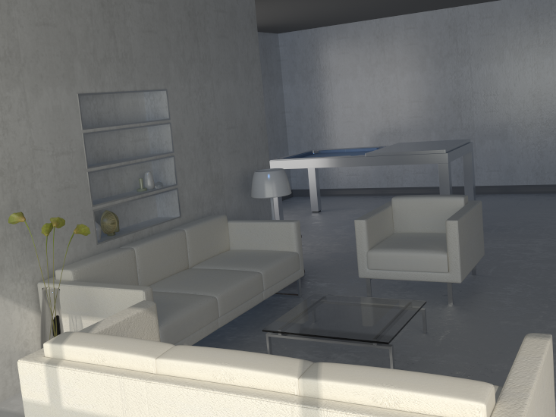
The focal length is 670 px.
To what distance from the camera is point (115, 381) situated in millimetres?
2420

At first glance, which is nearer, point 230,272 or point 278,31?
point 230,272

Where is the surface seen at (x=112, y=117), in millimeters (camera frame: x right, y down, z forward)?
(-1198, -662, 4821)

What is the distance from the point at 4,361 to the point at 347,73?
23.1ft

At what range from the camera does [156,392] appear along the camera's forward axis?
234 cm

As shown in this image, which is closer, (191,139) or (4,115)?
(4,115)

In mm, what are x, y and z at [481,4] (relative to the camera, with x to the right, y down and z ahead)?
(2621, -2638, 8675)

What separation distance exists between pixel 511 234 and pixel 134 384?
5.10 metres

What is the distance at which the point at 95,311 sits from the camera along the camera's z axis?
12.2 feet

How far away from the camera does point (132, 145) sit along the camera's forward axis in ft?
16.4

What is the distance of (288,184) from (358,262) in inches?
41.9

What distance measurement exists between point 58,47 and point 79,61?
0.60 ft

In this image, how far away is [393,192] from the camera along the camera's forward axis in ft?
31.8

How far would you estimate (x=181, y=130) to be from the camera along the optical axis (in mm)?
5200

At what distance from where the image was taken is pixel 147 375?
2.40 metres

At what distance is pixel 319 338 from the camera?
12.6 feet

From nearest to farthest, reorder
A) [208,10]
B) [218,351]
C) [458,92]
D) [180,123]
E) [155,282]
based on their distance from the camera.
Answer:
[218,351], [155,282], [180,123], [208,10], [458,92]

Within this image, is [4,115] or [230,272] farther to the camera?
[230,272]

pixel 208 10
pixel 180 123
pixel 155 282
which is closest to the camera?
pixel 155 282

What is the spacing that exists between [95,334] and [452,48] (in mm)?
7448

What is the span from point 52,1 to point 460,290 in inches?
136

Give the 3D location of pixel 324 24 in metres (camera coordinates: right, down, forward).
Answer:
(0.65, -2.59, 9.42)

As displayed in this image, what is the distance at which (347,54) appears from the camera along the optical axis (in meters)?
9.65
